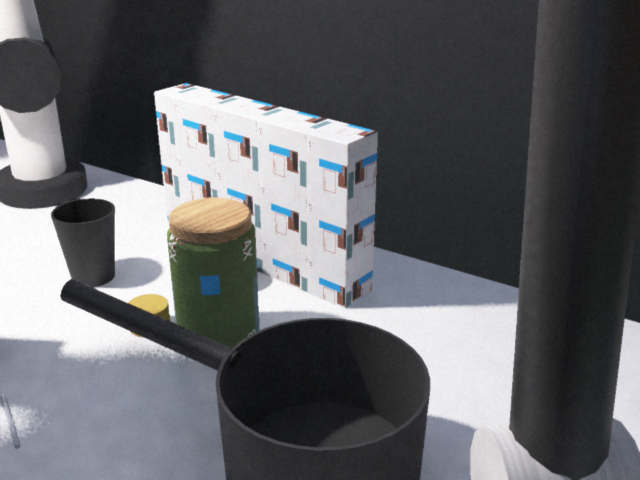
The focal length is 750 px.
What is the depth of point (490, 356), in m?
0.784
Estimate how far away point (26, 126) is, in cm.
108.4
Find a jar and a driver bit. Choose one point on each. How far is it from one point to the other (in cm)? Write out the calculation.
Jar: at (214, 269), depth ~ 73.4 cm
Driver bit: at (10, 421), depth ~ 68.7 cm
Difference across the image ~ 22.5 cm
Depth difference = 73.4 - 68.7 = 4.7 cm
Total distance = sqrt(difference across the image**2 + depth difference**2) = sqrt(22.5**2 + 4.7**2) = 23.0 cm
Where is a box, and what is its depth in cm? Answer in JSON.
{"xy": [280, 182], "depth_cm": 86.1}
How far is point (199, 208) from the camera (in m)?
0.765
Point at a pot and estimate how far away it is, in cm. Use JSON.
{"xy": [300, 393], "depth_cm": 70.3}
